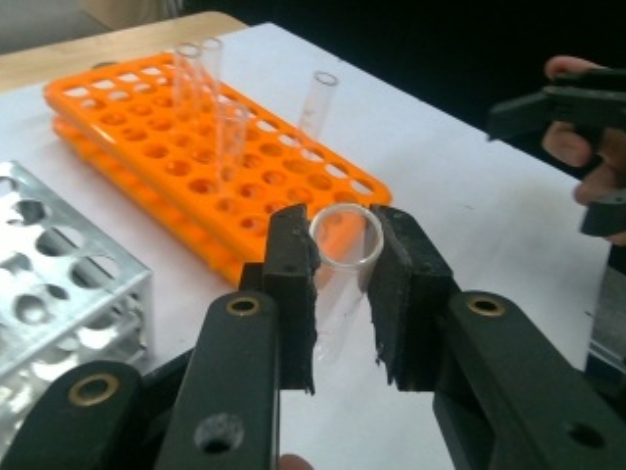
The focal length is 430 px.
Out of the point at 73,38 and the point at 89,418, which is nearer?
the point at 89,418

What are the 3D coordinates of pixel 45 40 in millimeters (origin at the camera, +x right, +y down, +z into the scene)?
(-1125, -820, 1727)

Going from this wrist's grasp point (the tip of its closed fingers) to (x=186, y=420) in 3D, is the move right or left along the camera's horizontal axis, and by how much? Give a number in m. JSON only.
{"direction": "left", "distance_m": 0.020}

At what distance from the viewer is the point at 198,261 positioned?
0.933ft

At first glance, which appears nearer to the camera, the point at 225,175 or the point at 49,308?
the point at 49,308

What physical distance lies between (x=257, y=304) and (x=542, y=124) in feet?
0.944

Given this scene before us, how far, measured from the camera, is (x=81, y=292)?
0.547 feet

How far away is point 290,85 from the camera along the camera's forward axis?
48.5cm

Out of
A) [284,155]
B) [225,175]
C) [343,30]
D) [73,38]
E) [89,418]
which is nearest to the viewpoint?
[89,418]

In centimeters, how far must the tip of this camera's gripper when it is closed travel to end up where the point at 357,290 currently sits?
1.7

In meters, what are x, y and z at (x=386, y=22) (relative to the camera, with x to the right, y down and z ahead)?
(0.189, -0.551, 1.107)

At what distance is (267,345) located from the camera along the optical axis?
0.206 ft

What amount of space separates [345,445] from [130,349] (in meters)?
0.124

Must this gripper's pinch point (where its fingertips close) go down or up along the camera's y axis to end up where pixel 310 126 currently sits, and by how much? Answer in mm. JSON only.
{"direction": "up", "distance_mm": 72}

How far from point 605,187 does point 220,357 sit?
0.315m

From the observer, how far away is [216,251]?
265mm

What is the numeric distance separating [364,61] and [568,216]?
90.6 centimetres

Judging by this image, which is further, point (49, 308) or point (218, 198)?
point (218, 198)

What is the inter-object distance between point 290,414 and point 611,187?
0.254m

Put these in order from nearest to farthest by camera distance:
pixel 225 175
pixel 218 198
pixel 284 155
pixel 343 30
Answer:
pixel 225 175
pixel 218 198
pixel 284 155
pixel 343 30

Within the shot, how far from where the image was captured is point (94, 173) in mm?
316

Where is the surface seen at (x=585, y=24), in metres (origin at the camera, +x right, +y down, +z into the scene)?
(0.534, -0.413, 0.850)

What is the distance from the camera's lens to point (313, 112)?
26.7 cm

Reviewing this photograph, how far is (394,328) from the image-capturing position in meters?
0.086

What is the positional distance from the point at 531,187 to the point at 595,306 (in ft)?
0.491

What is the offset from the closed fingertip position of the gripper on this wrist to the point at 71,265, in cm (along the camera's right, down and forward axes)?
(-10.7, 1.1, 6.1)

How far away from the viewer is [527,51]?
931 mm
